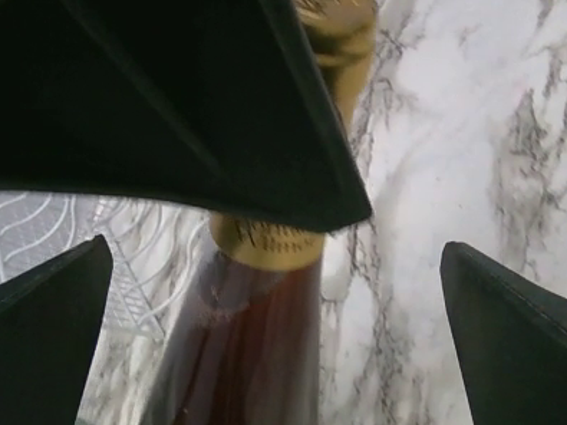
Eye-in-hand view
### Tell me how far into the scene the surface at (59, 9) sits, measured from the camera. Use millimeters.
About 70mm

### For the log: distance between the surface at (475, 290) and the surface at (59, 9) in millimeters?
About 99mm

### Please compute the straight-line distance between the surface at (475, 223) and the surface at (147, 23). Use millimeters.
About 260mm

### From the camera's viewpoint, is the surface at (475, 223) closer in than the surface at (543, 356)? Answer yes or no.
No

